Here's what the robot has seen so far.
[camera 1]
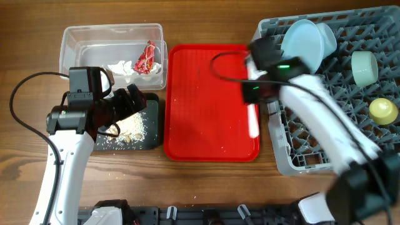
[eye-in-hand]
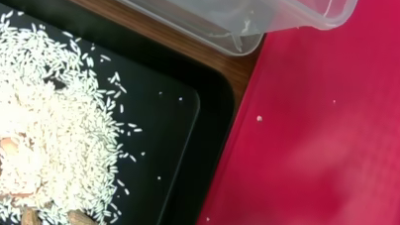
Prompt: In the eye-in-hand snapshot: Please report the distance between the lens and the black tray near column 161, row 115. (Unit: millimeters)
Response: 249 millimetres

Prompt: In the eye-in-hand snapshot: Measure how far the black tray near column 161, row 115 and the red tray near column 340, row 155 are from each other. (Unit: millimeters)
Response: 193 millimetres

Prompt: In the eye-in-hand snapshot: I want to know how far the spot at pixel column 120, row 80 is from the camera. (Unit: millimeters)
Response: 235 millimetres

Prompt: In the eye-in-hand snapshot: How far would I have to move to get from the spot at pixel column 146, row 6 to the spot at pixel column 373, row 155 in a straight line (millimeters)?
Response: 278 millimetres

